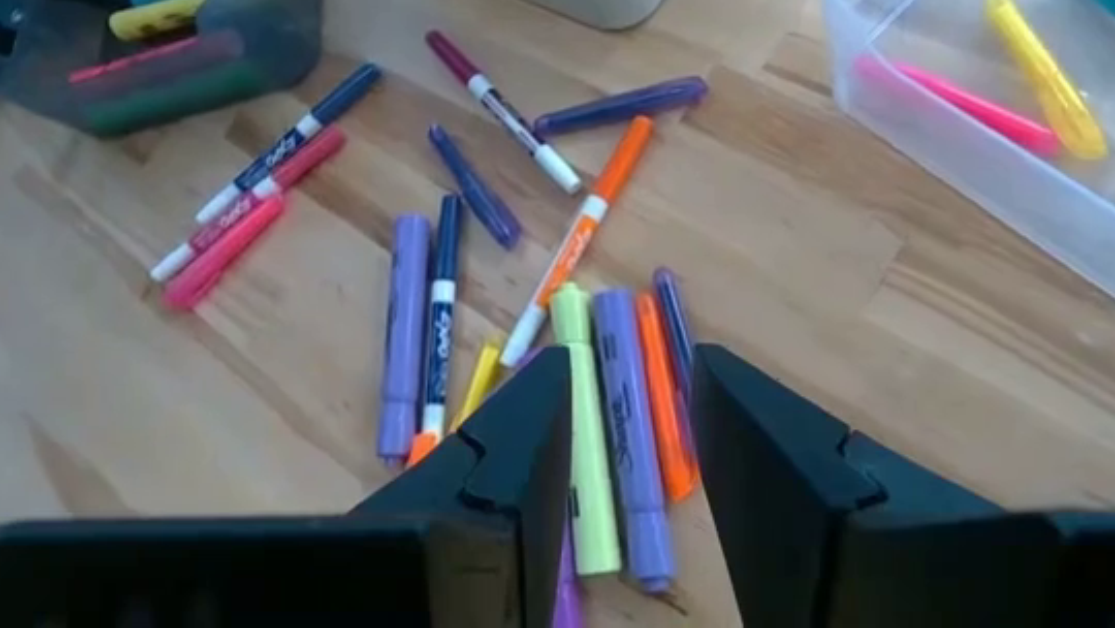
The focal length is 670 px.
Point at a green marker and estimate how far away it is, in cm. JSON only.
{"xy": [591, 480], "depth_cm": 27.0}
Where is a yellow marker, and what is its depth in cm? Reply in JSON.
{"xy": [1072, 122], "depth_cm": 27.2}
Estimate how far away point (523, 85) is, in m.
0.36
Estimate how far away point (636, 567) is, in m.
0.26
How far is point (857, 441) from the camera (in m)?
0.07
